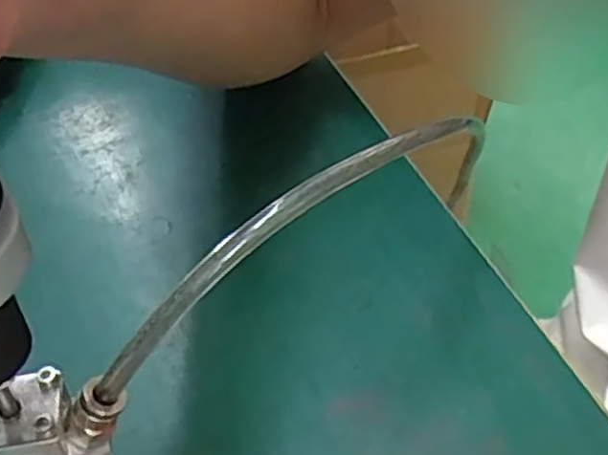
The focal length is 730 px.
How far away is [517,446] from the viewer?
25.6 cm

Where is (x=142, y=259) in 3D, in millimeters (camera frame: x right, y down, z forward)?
(-71, 14, 320)

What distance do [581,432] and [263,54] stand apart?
19.7 centimetres

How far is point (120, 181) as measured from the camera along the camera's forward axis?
0.352 m

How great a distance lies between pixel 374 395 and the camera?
0.274m

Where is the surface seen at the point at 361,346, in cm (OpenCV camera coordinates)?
(2.3, 4.7, 28.9)

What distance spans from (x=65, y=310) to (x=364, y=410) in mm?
131

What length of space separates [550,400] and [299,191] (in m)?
0.144

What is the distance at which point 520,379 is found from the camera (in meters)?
0.272

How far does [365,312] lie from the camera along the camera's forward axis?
299 millimetres

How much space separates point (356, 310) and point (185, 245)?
84 millimetres

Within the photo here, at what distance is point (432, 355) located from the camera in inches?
11.15

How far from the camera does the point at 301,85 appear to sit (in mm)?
371

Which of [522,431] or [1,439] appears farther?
[522,431]

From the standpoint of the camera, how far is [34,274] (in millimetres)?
314

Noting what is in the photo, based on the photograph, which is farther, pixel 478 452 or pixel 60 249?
pixel 60 249

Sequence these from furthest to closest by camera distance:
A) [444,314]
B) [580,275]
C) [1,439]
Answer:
[580,275] > [444,314] > [1,439]

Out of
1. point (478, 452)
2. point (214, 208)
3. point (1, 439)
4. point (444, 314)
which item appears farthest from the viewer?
point (214, 208)

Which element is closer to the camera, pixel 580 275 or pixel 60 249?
pixel 60 249

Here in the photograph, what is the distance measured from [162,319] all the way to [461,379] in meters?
0.141

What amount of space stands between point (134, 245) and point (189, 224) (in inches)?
1.04

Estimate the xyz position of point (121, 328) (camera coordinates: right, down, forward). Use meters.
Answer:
(-0.076, 0.042, 0.301)

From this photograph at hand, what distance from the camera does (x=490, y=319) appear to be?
0.291m
